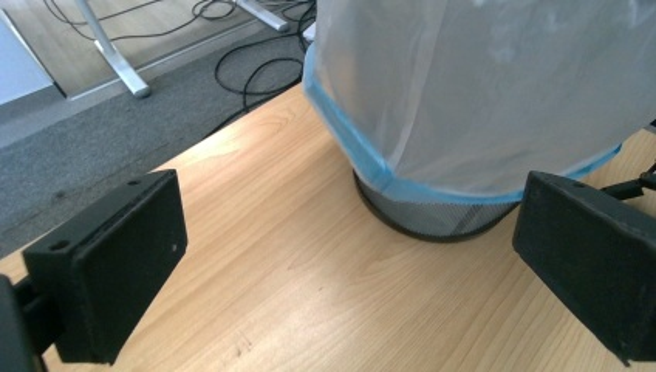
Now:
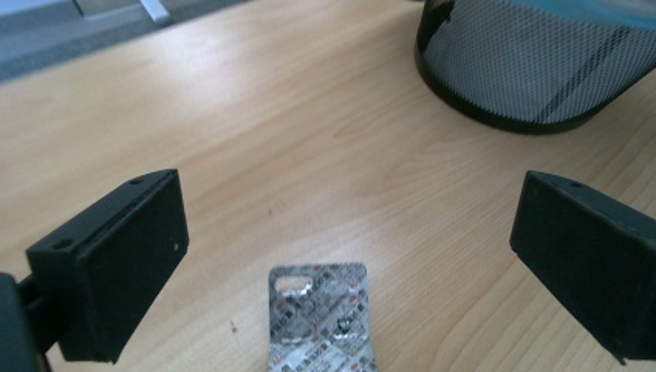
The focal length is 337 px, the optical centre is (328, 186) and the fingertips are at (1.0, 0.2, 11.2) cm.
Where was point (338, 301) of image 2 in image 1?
out of view
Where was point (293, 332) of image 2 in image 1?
out of view
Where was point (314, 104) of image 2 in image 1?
[270, 238]
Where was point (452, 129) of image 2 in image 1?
[386, 246]
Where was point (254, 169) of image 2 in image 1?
[224, 312]
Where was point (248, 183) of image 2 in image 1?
[219, 327]
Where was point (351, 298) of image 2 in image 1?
out of view
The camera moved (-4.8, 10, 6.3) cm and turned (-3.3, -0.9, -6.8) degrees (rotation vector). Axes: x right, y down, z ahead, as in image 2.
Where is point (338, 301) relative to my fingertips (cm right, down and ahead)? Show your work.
Match in image 1: out of view, so can't triangulate
Depth by eye ≈ 19.3 cm
Right of the camera = (x − centre x) × depth / focal length = (338 − 328) × 19.3 / 337 = 0.6 cm
Down from the camera = (y − centre y) × depth / focal length = (301 − 186) × 19.3 / 337 = 6.6 cm
Offset = (right, down, depth) − fingertips = (0.6, 6.6, 19.3) − (1.0, 0.2, 11.2) = (-0.4, 6.4, 8.1) cm
If I closed now, would that point be between the fingertips? no
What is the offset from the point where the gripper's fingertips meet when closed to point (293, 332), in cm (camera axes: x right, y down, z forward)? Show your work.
Match in image 1: out of view, so can't triangulate
Depth by eye ≈ 19.0 cm
Right of the camera = (x − centre x) × depth / focal length = (293 − 328) × 19.0 / 337 = -2.0 cm
Down from the camera = (y − centre y) × depth / focal length = (332 − 186) × 19.0 / 337 = 8.2 cm
Offset = (right, down, depth) − fingertips = (-2.0, 8.2, 19.0) − (1.0, 0.2, 11.2) = (-3.0, 8.0, 7.8) cm
If I closed now, would that point be between the fingertips? no
